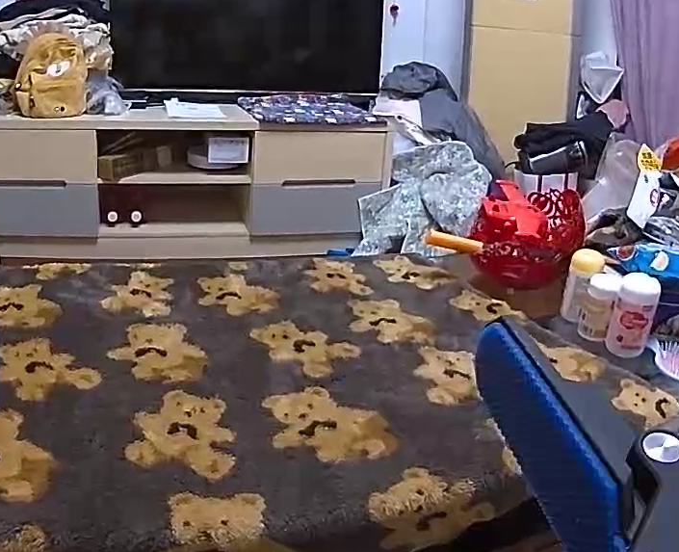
Operator: Between pixel (189, 180) and pixel (383, 20), what's closest to the camera?
Robot: Pixel (189, 180)
Operator: From where this photo was taken, how far away is pixel (444, 118)?
Robot: 2.24 meters
Operator: camera to pixel (602, 514) distance pls
Robot: 0.08 meters
Operator: What's the camera depth reading for pixel (309, 40)?
Robot: 2.14 meters
